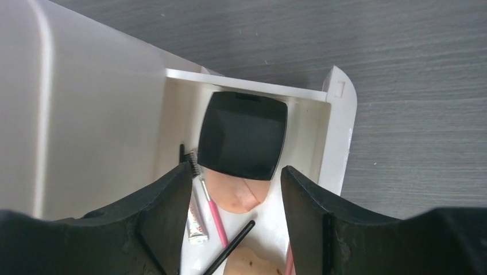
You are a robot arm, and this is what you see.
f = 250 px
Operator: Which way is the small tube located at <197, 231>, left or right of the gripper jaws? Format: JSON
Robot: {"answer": "left"}
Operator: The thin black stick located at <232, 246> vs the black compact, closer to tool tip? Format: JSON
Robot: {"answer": "black compact"}
